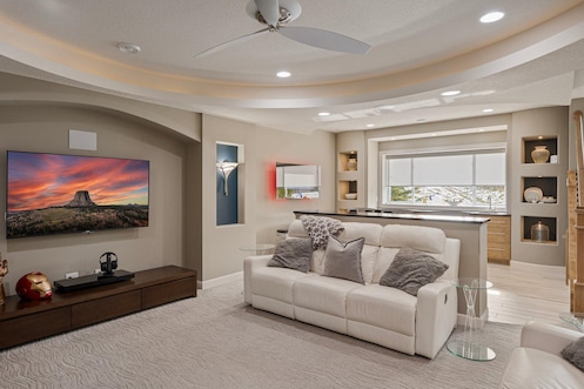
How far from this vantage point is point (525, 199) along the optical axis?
21.4ft

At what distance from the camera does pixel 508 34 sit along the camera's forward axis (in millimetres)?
3400

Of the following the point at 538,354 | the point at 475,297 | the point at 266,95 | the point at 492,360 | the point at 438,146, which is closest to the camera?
the point at 538,354

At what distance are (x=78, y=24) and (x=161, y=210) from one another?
2615 millimetres

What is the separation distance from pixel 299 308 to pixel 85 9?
10.7 ft

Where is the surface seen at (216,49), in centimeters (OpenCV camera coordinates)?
(-61, -115, 282)

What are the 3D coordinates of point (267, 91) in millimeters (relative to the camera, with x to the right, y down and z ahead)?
(-349, -1399, 4853)

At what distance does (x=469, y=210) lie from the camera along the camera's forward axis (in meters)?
7.41

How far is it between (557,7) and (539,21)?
0.79 ft

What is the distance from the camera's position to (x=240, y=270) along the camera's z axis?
5.62 m

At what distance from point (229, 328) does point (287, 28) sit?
2811 millimetres

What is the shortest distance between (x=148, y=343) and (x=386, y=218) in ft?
9.48

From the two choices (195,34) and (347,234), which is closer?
(195,34)

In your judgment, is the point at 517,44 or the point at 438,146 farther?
the point at 438,146

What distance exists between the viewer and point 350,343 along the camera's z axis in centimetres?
324

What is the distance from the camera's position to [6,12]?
265 cm

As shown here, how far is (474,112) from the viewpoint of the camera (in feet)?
20.4

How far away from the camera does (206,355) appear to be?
295 centimetres

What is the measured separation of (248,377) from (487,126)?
634cm

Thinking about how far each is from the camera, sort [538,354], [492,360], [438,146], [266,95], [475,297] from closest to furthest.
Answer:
[538,354]
[492,360]
[475,297]
[266,95]
[438,146]

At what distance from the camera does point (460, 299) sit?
3.86m

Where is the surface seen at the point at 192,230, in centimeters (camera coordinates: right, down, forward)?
(-148, 54, 511)

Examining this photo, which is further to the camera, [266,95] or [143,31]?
[266,95]
